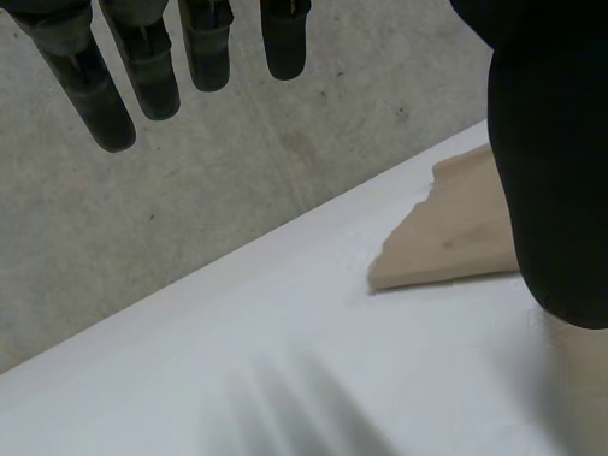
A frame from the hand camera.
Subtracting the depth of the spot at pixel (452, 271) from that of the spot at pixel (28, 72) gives 241 mm.
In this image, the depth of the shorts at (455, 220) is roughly 443 mm.
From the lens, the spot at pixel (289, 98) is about 715 mm away.
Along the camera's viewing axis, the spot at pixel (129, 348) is 520 mm out.
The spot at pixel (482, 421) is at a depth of 229 mm.
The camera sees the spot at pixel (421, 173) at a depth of 679 mm.
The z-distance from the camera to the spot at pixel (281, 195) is 734 mm.
